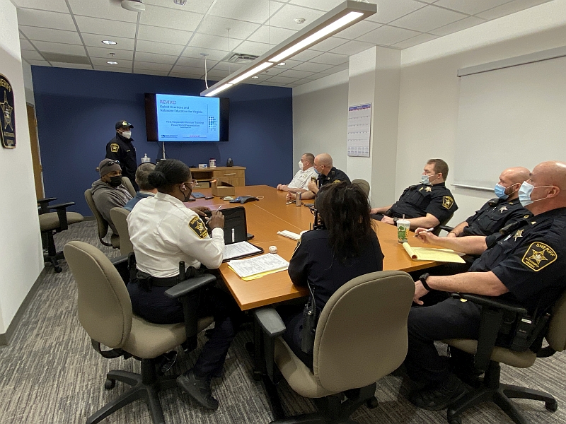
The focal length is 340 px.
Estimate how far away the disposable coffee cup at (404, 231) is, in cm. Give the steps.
Edges: (403, 218), (404, 242)
Physical size ≈ 15.9 cm
Size in the image = √((404 − 403)² + (242 − 218)²) = 24 px
Depth = focal length × physical size ÷ size in the image = 340 × 15.9 ÷ 24 = 225.2 cm
